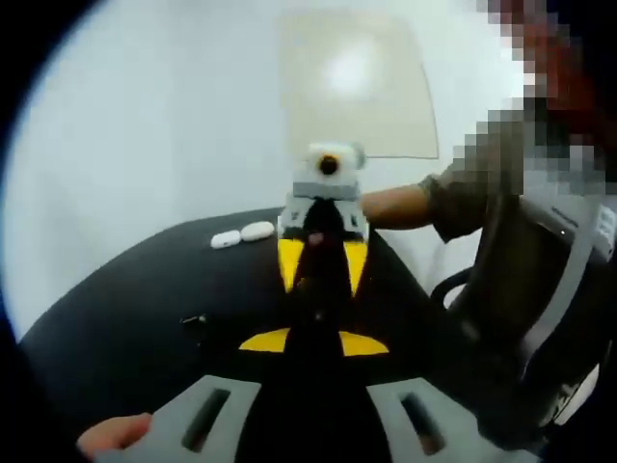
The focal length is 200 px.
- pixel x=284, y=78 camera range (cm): 54.4
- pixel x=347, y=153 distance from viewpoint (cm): 20.8
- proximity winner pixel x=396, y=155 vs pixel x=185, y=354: pixel x=185, y=354
